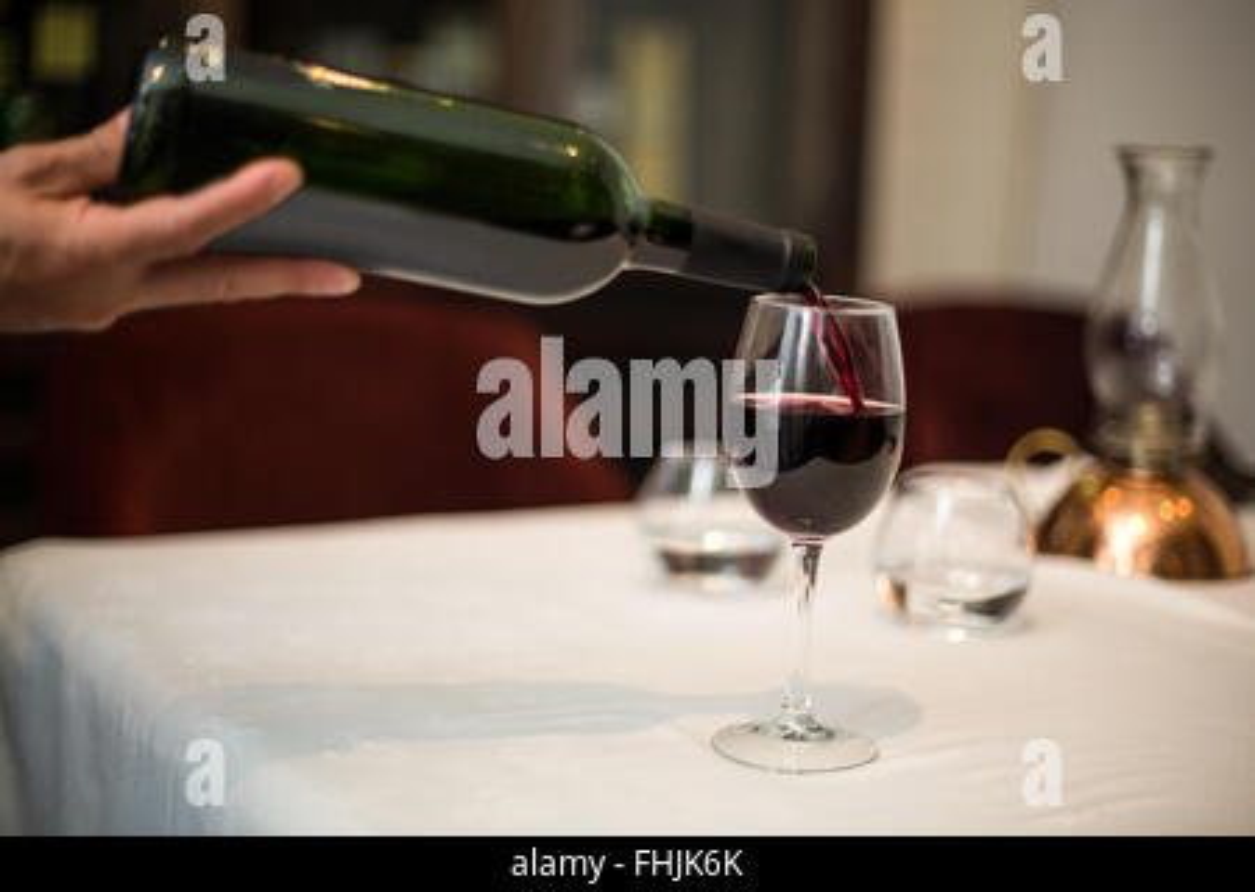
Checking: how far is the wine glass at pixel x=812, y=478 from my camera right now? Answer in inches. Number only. 39.3
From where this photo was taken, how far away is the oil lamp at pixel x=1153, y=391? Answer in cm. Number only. 132.6
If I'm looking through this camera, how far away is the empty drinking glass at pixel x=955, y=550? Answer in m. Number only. 1.180
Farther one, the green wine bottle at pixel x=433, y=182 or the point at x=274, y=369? point at x=274, y=369
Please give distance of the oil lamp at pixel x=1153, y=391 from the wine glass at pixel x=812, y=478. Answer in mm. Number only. 398
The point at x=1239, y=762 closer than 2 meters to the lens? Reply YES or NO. YES
